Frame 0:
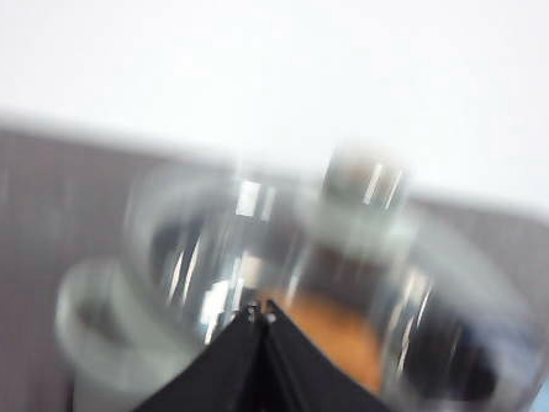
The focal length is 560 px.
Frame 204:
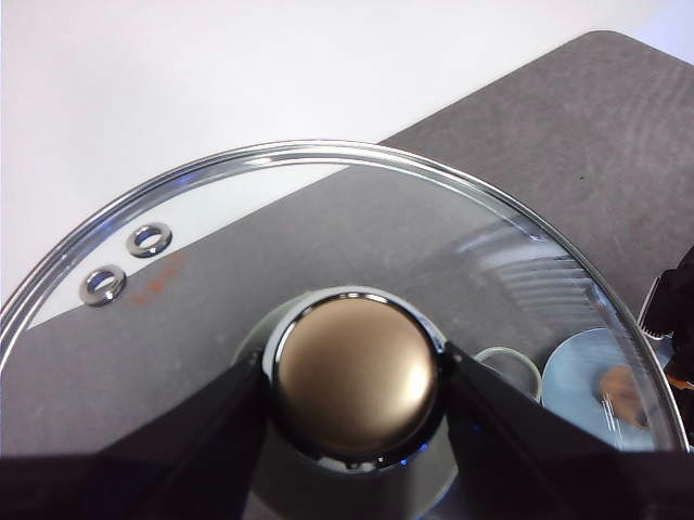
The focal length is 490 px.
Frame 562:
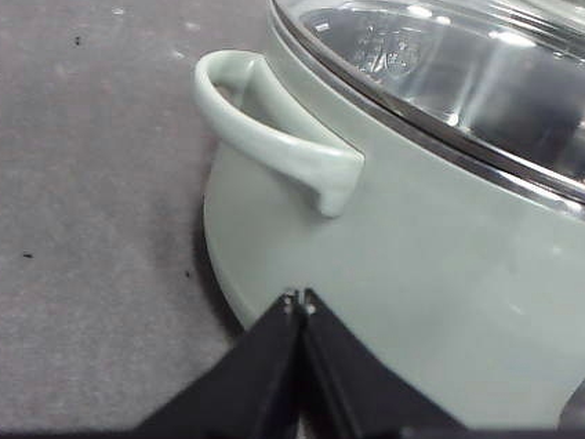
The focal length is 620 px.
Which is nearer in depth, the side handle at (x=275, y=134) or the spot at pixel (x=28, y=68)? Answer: The side handle at (x=275, y=134).
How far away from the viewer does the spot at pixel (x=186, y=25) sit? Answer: 559 millimetres.
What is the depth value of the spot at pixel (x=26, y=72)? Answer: 417 millimetres.
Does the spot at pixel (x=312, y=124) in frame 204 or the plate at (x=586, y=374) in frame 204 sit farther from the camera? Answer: The spot at pixel (x=312, y=124) in frame 204.
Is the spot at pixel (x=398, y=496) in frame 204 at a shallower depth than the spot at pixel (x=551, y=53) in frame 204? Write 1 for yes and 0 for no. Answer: 1
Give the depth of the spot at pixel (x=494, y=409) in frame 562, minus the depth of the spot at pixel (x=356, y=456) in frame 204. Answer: 109 millimetres.
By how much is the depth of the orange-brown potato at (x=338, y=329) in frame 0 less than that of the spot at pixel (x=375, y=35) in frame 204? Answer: 389 millimetres.
